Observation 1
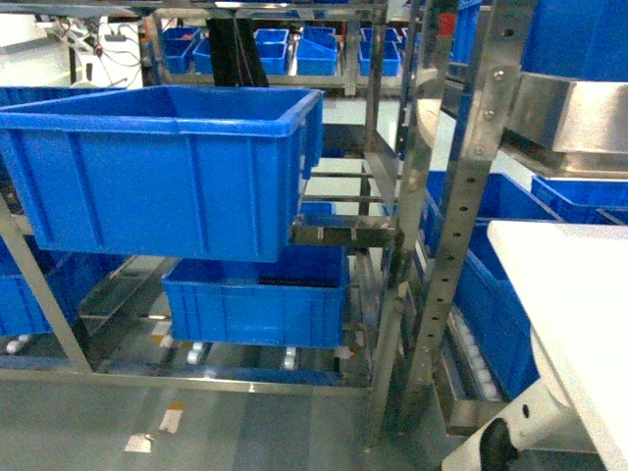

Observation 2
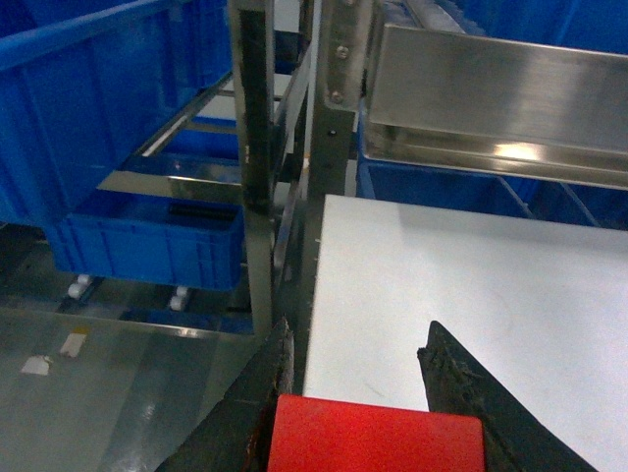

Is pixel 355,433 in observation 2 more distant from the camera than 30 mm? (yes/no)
Yes
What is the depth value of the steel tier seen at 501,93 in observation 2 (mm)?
About 280 mm
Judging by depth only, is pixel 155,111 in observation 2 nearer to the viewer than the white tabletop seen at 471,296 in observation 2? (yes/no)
No
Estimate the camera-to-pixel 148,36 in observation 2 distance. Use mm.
About 519 mm
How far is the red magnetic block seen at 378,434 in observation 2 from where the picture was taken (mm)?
About 64 mm
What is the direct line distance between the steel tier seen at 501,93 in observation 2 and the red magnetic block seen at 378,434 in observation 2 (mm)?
About 283 mm
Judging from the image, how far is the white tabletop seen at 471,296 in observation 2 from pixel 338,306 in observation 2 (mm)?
About 121 mm
